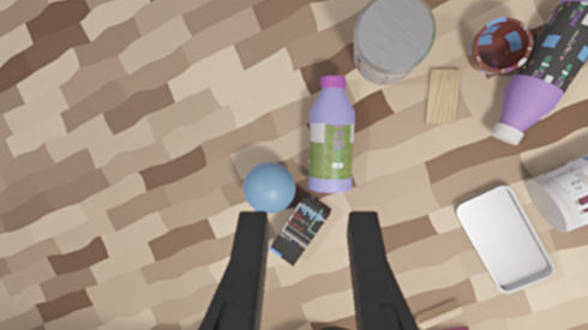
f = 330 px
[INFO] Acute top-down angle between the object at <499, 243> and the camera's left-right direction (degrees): 59
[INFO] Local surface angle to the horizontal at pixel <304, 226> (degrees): 0
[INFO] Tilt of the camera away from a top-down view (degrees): 13
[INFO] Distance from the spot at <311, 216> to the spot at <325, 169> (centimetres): 7.1
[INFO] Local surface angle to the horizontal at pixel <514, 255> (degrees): 0
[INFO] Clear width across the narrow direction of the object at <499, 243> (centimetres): 6.3
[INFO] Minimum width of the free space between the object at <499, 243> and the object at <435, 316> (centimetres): 5.1
